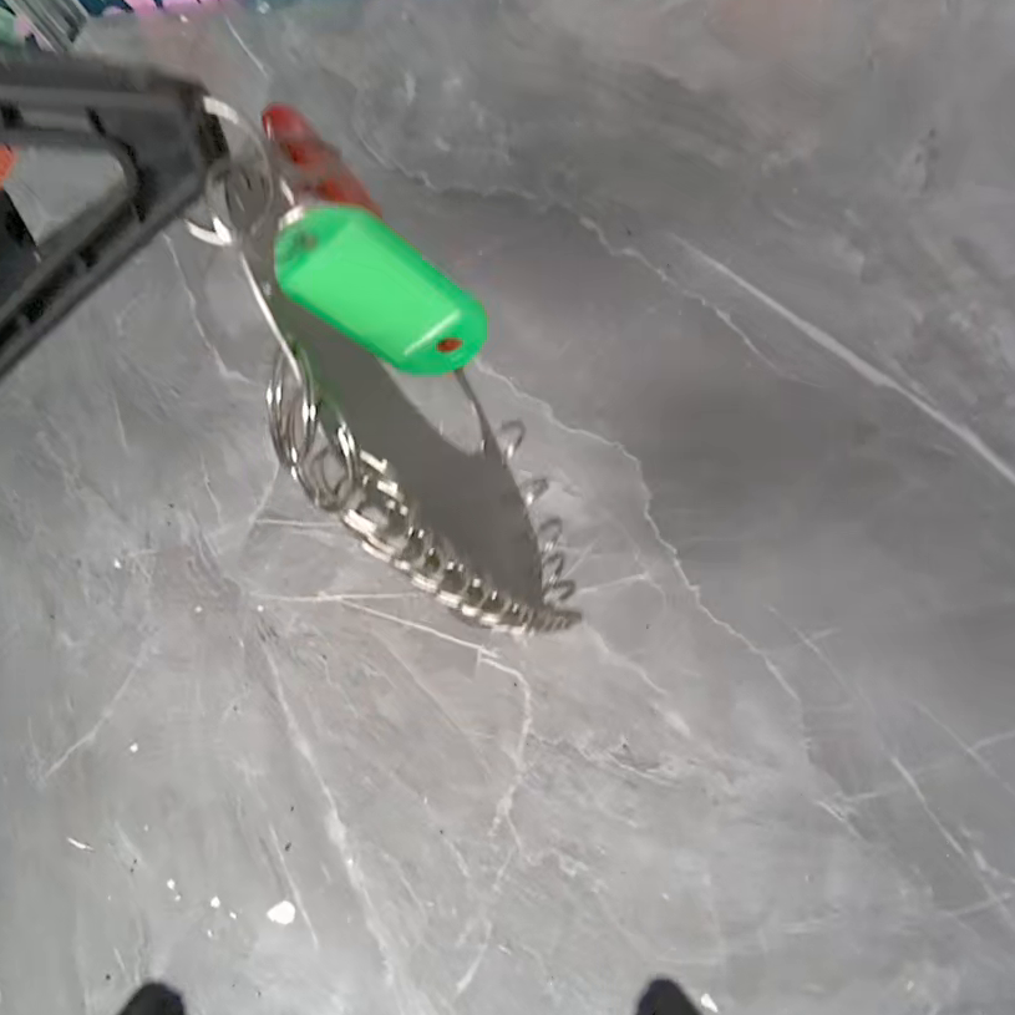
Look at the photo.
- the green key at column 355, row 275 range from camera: 0.146 metres
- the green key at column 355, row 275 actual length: 0.040 metres
